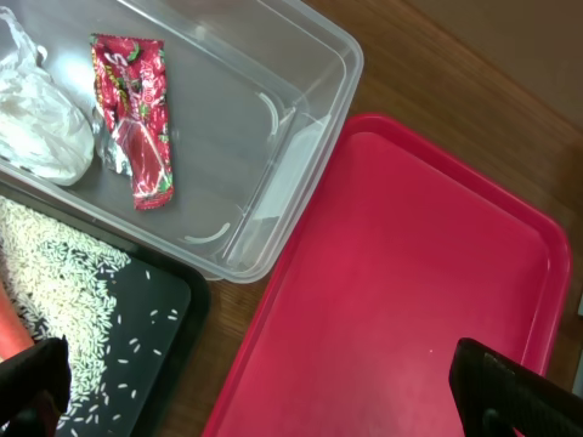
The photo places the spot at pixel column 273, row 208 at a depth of 27.5 cm.
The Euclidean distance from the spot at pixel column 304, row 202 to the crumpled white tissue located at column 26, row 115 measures 19.3 cm.
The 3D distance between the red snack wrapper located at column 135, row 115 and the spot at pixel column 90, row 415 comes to 22.9 cm.
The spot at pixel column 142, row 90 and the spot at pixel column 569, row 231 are 47.2 cm apart.
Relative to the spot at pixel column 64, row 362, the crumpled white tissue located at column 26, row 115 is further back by 15.7 cm.
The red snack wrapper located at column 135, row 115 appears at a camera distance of 30.0 cm.
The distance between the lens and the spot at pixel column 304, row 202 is 24.8 cm.
